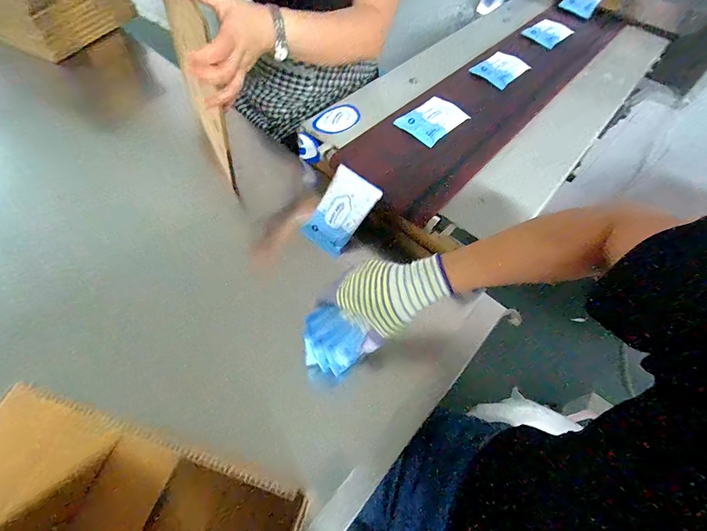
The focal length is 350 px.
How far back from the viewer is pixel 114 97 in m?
1.083

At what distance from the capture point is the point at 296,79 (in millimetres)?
869

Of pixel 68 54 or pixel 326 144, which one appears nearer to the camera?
pixel 326 144

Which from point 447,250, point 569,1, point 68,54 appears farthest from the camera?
point 569,1

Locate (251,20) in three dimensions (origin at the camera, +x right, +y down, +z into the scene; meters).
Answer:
(-0.148, -0.356, 0.506)

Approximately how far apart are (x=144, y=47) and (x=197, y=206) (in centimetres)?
49.9

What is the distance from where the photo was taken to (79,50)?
96.8cm

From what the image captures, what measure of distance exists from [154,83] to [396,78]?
78.9cm

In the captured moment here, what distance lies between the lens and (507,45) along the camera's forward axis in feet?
3.677

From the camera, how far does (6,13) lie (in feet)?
2.810

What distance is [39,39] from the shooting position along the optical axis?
2.971ft

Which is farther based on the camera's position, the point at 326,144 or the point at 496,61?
the point at 496,61

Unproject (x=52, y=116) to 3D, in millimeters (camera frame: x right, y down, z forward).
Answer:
(-901, -447, 1043)

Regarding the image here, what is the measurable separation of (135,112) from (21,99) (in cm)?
27.8

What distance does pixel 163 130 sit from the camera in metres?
1.199

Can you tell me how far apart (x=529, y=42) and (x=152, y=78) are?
1.205m

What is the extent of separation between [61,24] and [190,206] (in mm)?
568

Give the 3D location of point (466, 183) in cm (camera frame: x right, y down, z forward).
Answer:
(20.8, -15.2, 64.1)

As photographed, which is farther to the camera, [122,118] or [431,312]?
[122,118]

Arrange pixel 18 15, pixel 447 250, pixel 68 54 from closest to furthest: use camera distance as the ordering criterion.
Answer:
pixel 447 250 → pixel 18 15 → pixel 68 54

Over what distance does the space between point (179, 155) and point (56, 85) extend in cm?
36.0

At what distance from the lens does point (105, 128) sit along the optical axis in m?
1.120

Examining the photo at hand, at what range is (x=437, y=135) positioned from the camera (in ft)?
2.141
